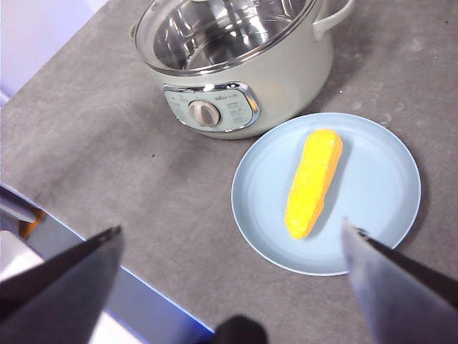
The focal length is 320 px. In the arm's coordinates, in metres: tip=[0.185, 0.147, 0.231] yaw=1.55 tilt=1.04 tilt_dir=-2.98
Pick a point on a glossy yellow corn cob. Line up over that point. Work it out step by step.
Glossy yellow corn cob: pixel (323, 146)
Going straight down, the gripper lands at: (300, 334)
Error right in the picture ≈ 0.053 m
Error up in the picture ≈ 0.177 m
Picture right, in the arm's axes = (cos(yaw), sin(yaw)) = (cos(1.55), sin(1.55)) = (0.021, 1.000)
Picture up, in the arm's axes = (-sin(yaw), cos(yaw)) = (-1.000, 0.021)
Move = error right × picture right + error up × picture up = 0.053 × (0.021, 1.000) + 0.177 × (-1.000, 0.021) = (-0.176, 0.057) m
New position = tip + move = (0.185, 0.147) + (-0.176, 0.057) = (0.009, 0.204) m
Length of the move = √((-0.176)² + 0.057²) = 0.185 m
Already lined up (within 0.02 m)? 0.185 ≥ 0.02, so no
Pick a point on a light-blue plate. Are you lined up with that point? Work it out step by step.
Light-blue plate: pixel (374, 190)
Going straight down, the gripper lands at: (300, 334)
Error right in the picture ≈ 0.097 m
Error up in the picture ≈ 0.135 m
Picture right, in the arm's axes = (cos(yaw), sin(yaw)) = (cos(1.55), sin(1.55)) = (0.021, 1.000)
Picture up, in the arm's axes = (-sin(yaw), cos(yaw)) = (-1.000, 0.021)
Move = error right × picture right + error up × picture up = 0.097 × (0.021, 1.000) + 0.135 × (-1.000, 0.021) = (-0.133, 0.100) m
New position = tip + move = (0.185, 0.147) + (-0.133, 0.100) = (0.052, 0.247) m
Length of the move = √((-0.133)² + 0.100²) = 0.166 m
Lined up (within 0.02 m)? 0.166 ≥ 0.02, so no
